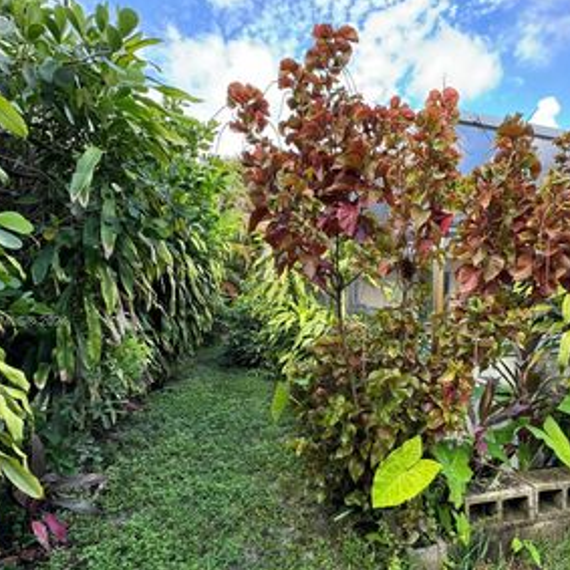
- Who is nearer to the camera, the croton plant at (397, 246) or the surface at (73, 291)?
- The croton plant at (397, 246)
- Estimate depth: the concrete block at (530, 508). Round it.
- 178cm
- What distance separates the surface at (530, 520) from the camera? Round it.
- 178cm
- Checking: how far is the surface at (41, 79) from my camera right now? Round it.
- 168cm
